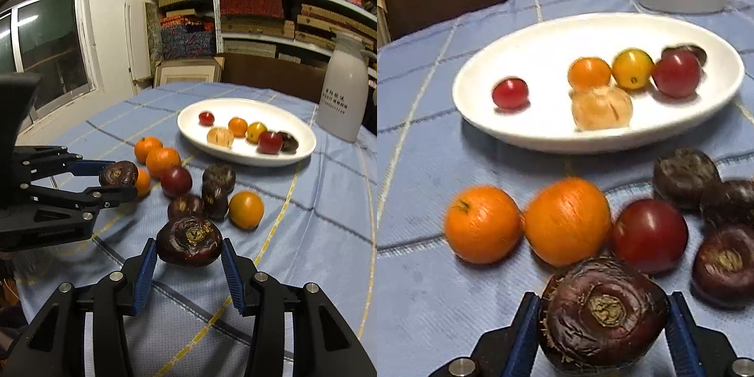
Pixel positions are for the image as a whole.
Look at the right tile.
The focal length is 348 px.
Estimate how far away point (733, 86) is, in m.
0.228
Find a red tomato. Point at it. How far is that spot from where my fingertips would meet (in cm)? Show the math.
Where the fingertips would meet: at (601, 306), depth ≈ 13.1 cm
Red tomato: at (650, 236), depth ≈ 16.1 cm
Ahead = object depth - fingertip depth = 16.1 - 13.1 = 3.0 cm
Right of the fingertips ≈ 2.3 cm
Down from the fingertips ≈ -2.5 cm
Straight-line distance = √(ahead² + right² + down²) = √(3.0² + 2.3² + (-2.5)²) = 4.5 cm
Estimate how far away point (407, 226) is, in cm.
22.0
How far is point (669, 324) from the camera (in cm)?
10.9
